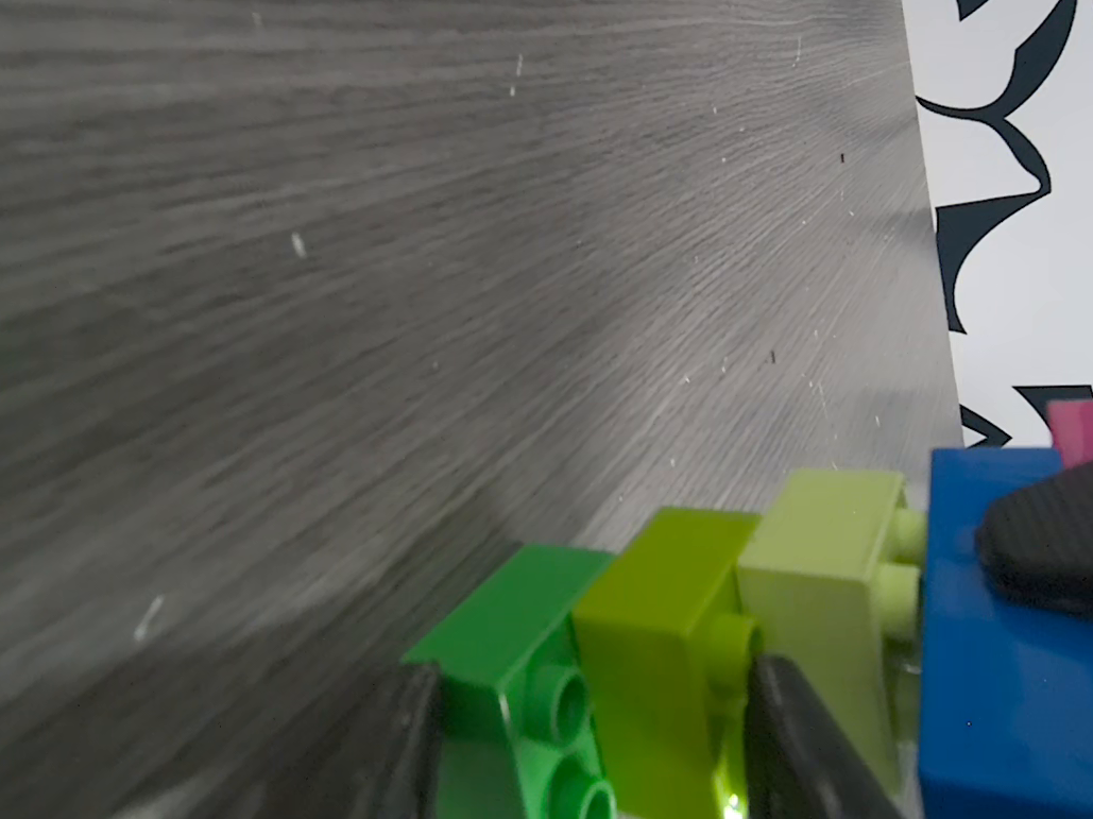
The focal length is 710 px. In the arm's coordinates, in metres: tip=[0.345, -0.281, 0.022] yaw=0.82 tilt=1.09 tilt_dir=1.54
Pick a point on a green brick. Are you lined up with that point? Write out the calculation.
Green brick: pixel (519, 749)
Going straight down, the gripper lands at: (568, 706)
Gap right in the image: about -0.016 m
Gap up in the image: about 0.001 m
Image right, in the arm's axes = (cos(yaw), sin(yaw)) = (cos(0.82), sin(0.82)) = (0.682, 0.731)
Image up, in the arm's axes = (-sin(yaw), cos(yaw)) = (-0.731, 0.682)
Move = gap right * image right + gap up * image up = -0.016 * (0.682, 0.731) + 0.001 * (-0.731, 0.682) = (-0.012, -0.011) m
Goal = tip + move = (0.345, -0.281) + (-0.012, -0.011) = (0.333, -0.292) m
Length of the move = sqrt((-0.012)^2 + (-0.011)^2) = 0.016 m
Lined up (within 0.02 m)? 0.016 < 0.02, so yes
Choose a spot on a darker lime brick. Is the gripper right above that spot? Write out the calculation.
Darker lime brick: pixel (663, 683)
Going straight down, the gripper lands at: (568, 706)
Gap right in the image: about -0.005 m (as if seen from straight overhead; perspective puts the point's pixel right of the landing spot)
Gap up in the image: about 0.007 m
Image right, in the arm's axes = (cos(yaw), sin(yaw)) = (cos(0.82), sin(0.82)) = (0.682, 0.731)
Image up, in the arm's axes = (-sin(yaw), cos(yaw)) = (-0.731, 0.682)
Move = gap right * image right + gap up * image up = -0.005 * (0.682, 0.731) + 0.007 * (-0.731, 0.682) = (-0.009, 0.001) m
Goal = tip + move = (0.345, -0.281) + (-0.009, 0.001) = (0.336, -0.280) m
Length of the move = sqrt((-0.009)^2 + 0.001^2) = 0.009 m
Lined up (within 0.02 m)? 0.009 < 0.02, so yes
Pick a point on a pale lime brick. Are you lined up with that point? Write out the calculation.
Pale lime brick: pixel (827, 572)
Going straight down, the gripper lands at: (568, 706)
Gap right in the image: about 0.008 m
Gap up in the image: about 0.018 m
Image right, in the arm's axes = (cos(yaw), sin(yaw)) = (cos(0.82), sin(0.82)) = (0.682, 0.731)
Image up, in the arm's axes = (-sin(yaw), cos(yaw)) = (-0.731, 0.682)
Move = gap right * image right + gap up * image up = 0.008 * (0.682, 0.731) + 0.018 * (-0.731, 0.682) = (-0.008, 0.018) m
Goal = tip + move = (0.345, -0.281) + (-0.008, 0.018) = (0.337, -0.263) m
Length of the move = sqrt((-0.008)^2 + 0.018^2) = 0.01970 m
Lined up (within 0.02 m)? 0.01970 < 0.02, so yes
